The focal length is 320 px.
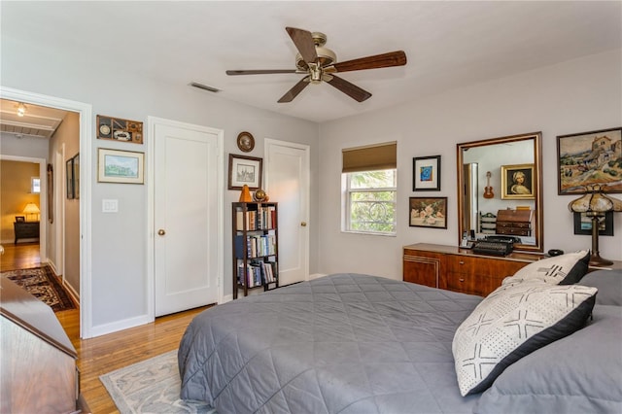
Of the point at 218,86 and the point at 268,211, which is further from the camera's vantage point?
the point at 268,211

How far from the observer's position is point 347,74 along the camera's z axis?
325 centimetres

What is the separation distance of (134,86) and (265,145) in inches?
67.3

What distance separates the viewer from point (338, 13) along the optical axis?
2.23 m

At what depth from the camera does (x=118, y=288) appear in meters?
3.17

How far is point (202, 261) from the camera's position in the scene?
3.85m

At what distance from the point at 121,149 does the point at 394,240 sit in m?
3.34

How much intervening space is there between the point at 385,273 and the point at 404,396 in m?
3.41

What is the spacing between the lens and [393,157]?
14.2 feet

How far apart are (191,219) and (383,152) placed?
264cm

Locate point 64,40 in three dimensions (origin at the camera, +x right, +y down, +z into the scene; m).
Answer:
(-2.01, -1.36, 2.63)

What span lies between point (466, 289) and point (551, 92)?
2.06m

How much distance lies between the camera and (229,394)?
60.3 inches

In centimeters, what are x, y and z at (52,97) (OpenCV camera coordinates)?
(-223, -95, 279)

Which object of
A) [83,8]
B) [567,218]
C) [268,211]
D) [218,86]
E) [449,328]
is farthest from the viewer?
[268,211]

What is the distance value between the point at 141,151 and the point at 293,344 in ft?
9.11

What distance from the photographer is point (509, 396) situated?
908 millimetres

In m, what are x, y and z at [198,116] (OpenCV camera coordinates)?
(-1.31, -1.06, 3.76)

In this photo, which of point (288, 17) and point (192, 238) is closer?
point (288, 17)

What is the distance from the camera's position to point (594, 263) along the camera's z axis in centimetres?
259

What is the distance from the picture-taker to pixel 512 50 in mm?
2775

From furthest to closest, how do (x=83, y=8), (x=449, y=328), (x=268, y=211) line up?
(x=268, y=211) → (x=83, y=8) → (x=449, y=328)

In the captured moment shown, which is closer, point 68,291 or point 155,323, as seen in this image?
point 155,323
